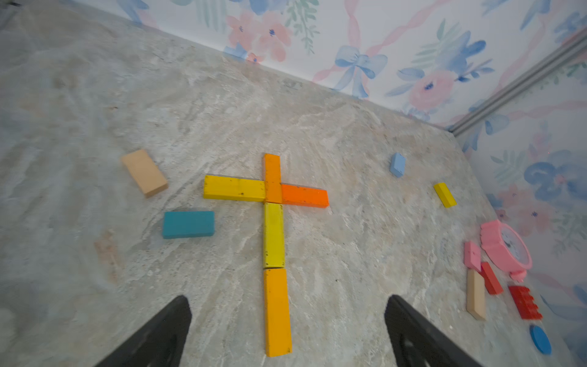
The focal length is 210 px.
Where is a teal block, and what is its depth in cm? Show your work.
Position in the image: (187, 224)
Endpoints: (188, 211), (188, 237)
Apparent size = 237 - 211 = 26 px
Actual size ≈ 3.1 cm
Depth = focal length · actual size / apparent size = 210 · 3.1 / 26 = 25.0 cm
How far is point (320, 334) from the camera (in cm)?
27.8
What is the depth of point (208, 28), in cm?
43.6
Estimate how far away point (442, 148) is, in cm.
64.7
